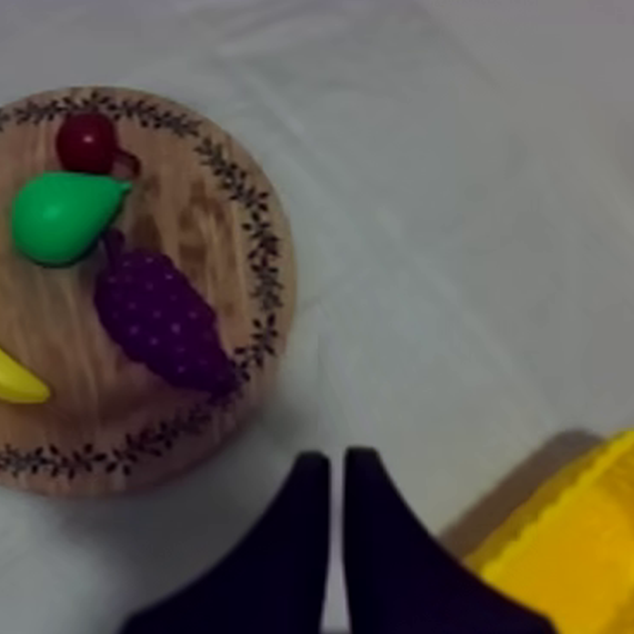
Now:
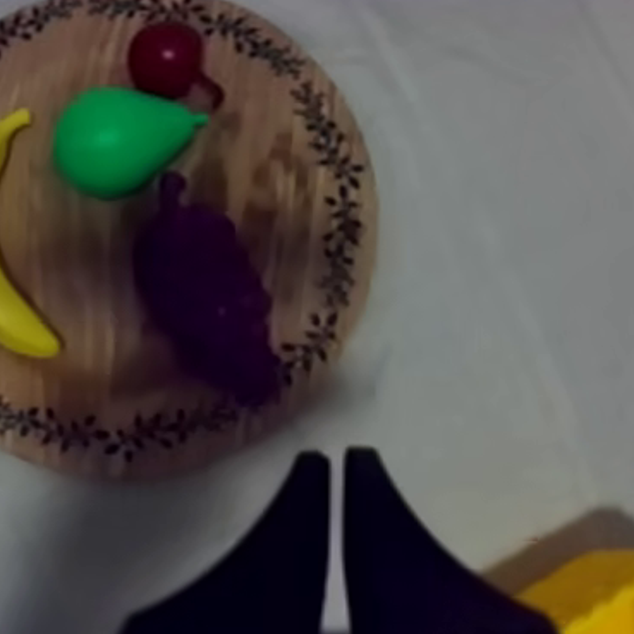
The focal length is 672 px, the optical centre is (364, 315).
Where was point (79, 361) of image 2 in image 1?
[69, 401]
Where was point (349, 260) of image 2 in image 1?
[274, 269]
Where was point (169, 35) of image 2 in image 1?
[86, 124]
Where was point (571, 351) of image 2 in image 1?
[489, 303]
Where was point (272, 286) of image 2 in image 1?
[215, 304]
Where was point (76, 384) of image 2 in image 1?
[70, 420]
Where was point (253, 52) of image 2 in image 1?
[157, 124]
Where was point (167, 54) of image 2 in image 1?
[87, 139]
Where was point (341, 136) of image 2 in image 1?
[243, 173]
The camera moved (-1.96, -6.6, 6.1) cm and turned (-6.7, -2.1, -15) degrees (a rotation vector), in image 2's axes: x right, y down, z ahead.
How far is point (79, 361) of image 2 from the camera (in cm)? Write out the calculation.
In image 1: (69, 401)
Lens distortion: too large to triangulate
Estimated depth ≈ 34.6 cm
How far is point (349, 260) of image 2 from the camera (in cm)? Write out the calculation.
In image 1: (274, 269)
Lens distortion: small
Without the rotation = (274, 269) rotated by (6.7, 2.1, 15) degrees = (323, 171)
Shift in y = 171 - 260 = -89 px
Pixels from centre = 171 - 315 = -144 px
Depth = (focal length × move down - pixels from centre × move ahead) / shift = (672 × (-6.6) - (-144) × 6.1) / (-89) = (-4435.2 - (-878.4)) / (-89) = -3556.8 / (-89) = 40.0 cm
